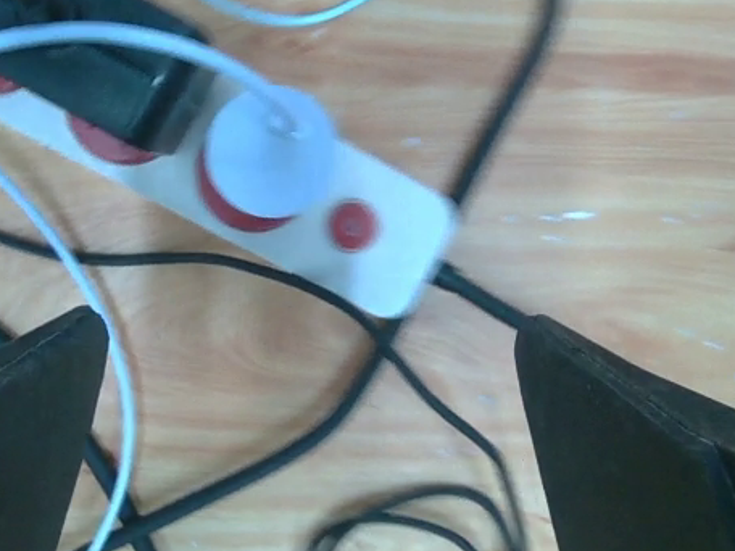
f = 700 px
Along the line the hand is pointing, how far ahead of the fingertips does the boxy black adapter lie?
Looks like 5.8 cm.
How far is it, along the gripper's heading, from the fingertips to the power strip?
That'd be 6.3 cm.
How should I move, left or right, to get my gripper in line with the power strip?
Hmm, right.
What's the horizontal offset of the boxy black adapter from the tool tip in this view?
Best guess: 4.6 cm left.
